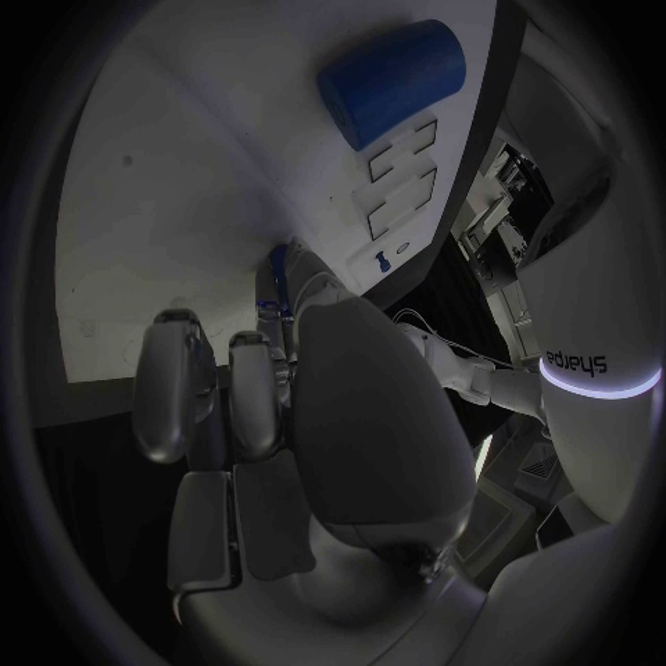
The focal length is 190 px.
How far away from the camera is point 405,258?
311 mm

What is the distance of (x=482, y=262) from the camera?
3.501 feet

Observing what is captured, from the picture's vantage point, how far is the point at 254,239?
4.11 inches

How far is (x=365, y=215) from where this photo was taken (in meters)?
0.130

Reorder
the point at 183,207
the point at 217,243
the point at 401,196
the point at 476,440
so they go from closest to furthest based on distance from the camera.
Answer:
the point at 183,207, the point at 217,243, the point at 401,196, the point at 476,440

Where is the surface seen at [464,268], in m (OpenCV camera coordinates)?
(0.956, -0.361, 1.082)

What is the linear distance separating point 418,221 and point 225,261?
22.5 cm

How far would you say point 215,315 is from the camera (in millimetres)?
138

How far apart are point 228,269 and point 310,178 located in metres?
0.068

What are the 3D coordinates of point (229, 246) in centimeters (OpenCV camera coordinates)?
(-5.7, -4.0, 9.6)

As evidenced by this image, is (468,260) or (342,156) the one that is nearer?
(342,156)

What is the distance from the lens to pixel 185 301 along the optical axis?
10.3 centimetres

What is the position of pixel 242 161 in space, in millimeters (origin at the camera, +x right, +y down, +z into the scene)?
(-38, -60, 64)

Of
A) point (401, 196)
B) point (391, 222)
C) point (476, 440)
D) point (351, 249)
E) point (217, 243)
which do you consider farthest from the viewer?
point (476, 440)

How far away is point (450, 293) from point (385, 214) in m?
1.255

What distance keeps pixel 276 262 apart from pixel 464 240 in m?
1.489

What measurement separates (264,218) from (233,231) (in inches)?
0.72

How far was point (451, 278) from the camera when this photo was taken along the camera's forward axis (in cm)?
110.0

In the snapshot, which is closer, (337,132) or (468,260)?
(337,132)

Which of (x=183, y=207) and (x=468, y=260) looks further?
(x=468, y=260)

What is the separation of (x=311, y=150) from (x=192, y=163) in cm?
5.7

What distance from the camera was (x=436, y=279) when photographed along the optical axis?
3.683 feet

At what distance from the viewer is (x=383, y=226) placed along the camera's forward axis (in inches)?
5.98
